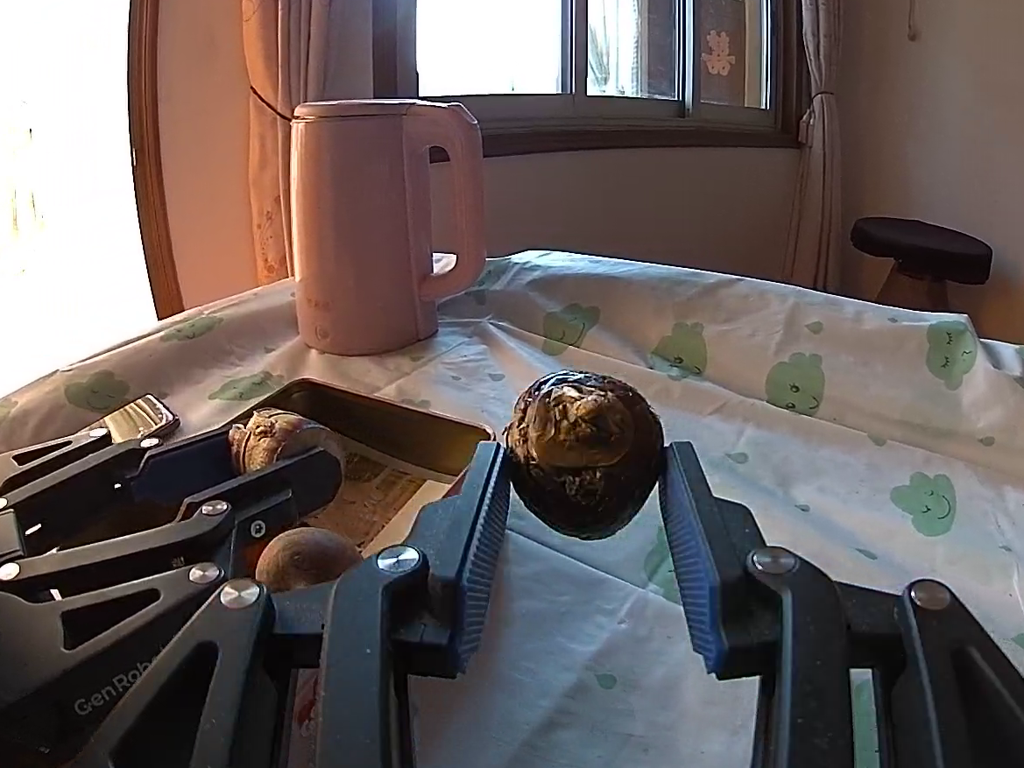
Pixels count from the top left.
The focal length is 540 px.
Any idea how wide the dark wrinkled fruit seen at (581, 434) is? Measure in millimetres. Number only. 36
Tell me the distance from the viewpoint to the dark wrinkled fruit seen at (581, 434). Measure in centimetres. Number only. 11.1
